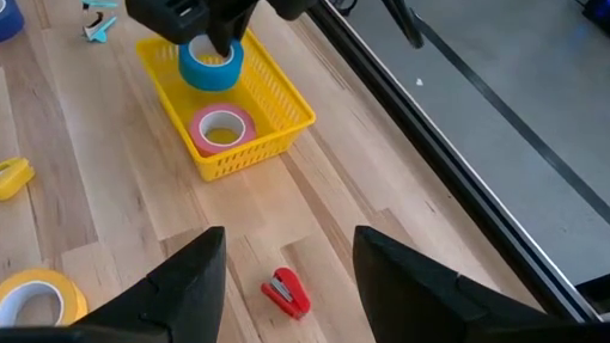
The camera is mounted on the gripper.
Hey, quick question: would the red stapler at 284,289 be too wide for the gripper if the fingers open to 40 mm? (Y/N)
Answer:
N.
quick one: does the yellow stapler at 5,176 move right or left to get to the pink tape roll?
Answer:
right
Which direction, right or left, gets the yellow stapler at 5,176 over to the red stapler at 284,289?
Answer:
right
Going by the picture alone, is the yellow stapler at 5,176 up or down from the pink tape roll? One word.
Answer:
down
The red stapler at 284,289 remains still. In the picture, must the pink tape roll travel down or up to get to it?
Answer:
down
